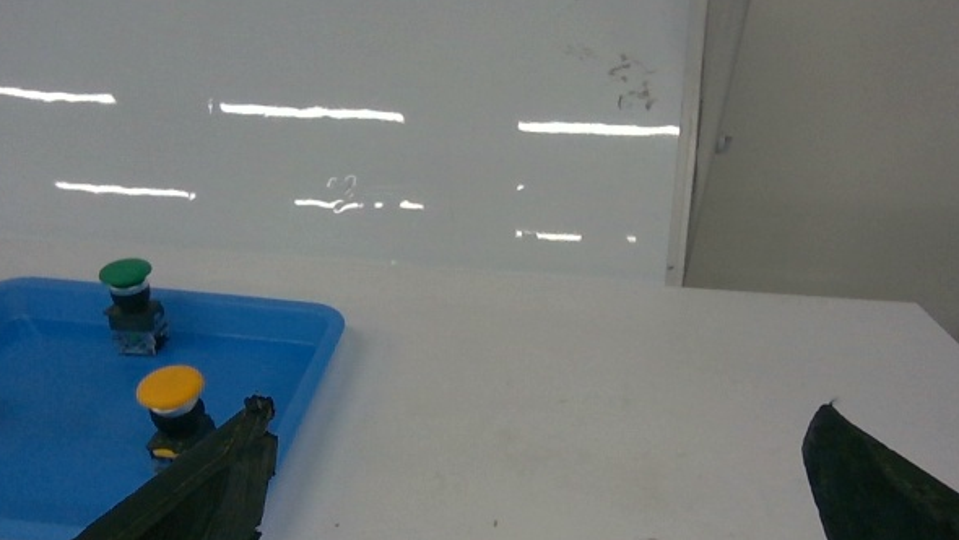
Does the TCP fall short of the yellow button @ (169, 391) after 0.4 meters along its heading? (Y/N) N
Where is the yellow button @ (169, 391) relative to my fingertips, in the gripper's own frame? 19.8 centimeters left / 18.4 centimeters down / 23.1 centimeters forward
